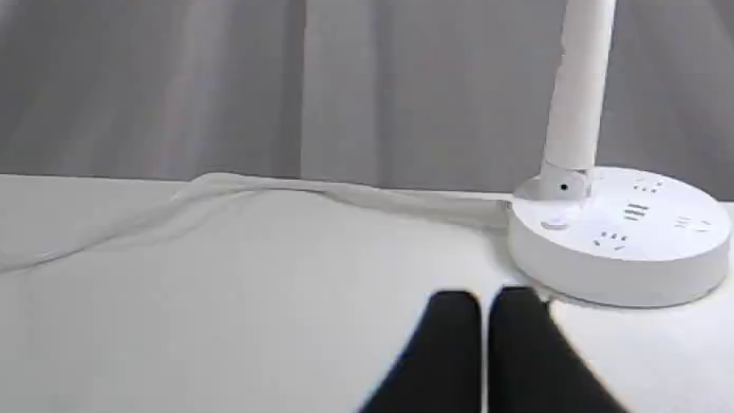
1. what depth is the spot at <477, 225> at
[1] 1.1 metres
[2] 0.7 metres
[2]
2. Along the viewing direction, how far away is the spot at <73, 167>?
[1] 1.6 metres
[2] 2.4 metres
[1]
3. how much deeper in the frame is the spot at <414, 58> than the spot at <196, 282>
[1] 0.8 metres
[2] 1.1 metres
[1]
4. Estimate the camera's range to the spot at <55, 143>.
[1] 0.5 metres
[2] 0.9 metres
[3] 1.6 metres
[3]
5. please estimate depth for the spot at <628, 4>
[1] 2.8 metres
[2] 1.5 metres
[2]
